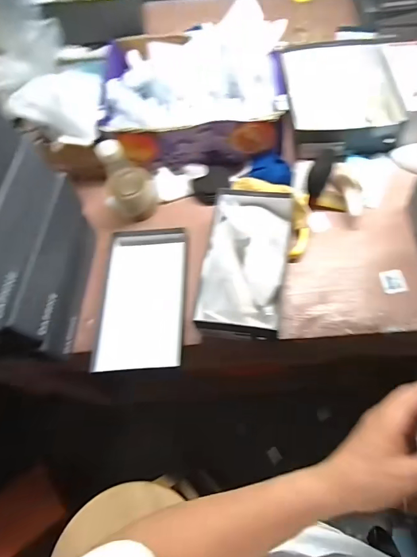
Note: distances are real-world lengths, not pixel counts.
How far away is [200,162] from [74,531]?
30.84 inches

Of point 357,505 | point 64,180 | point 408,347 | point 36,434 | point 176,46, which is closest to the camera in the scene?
point 357,505

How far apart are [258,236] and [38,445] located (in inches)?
42.84

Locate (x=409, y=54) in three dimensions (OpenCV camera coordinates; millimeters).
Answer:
(487, -538, 816)

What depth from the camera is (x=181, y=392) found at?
3.004ft

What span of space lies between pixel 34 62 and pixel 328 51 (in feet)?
2.31

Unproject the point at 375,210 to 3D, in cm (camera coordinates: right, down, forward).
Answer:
(41.8, -16.6, 84.8)

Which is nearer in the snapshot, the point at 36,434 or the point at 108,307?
the point at 108,307

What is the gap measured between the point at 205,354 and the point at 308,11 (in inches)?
37.48

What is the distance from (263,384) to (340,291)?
1.212 ft

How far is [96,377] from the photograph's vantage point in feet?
4.69

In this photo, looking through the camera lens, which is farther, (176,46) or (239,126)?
(176,46)

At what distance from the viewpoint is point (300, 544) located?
1.259 ft

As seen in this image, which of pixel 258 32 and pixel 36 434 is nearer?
pixel 258 32

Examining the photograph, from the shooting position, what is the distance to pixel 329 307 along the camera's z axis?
0.69 m

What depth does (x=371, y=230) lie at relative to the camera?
2.822ft

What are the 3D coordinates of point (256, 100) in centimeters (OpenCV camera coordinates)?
(12.0, -41.2, 84.6)

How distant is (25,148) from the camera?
634mm

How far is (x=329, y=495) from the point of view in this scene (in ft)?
1.01

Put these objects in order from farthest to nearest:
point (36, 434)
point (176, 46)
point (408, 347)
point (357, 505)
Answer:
point (36, 434) → point (176, 46) → point (408, 347) → point (357, 505)

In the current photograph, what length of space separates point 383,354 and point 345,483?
651 mm

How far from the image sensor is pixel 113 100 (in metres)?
0.86

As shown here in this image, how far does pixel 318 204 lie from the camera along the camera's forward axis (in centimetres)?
79.0
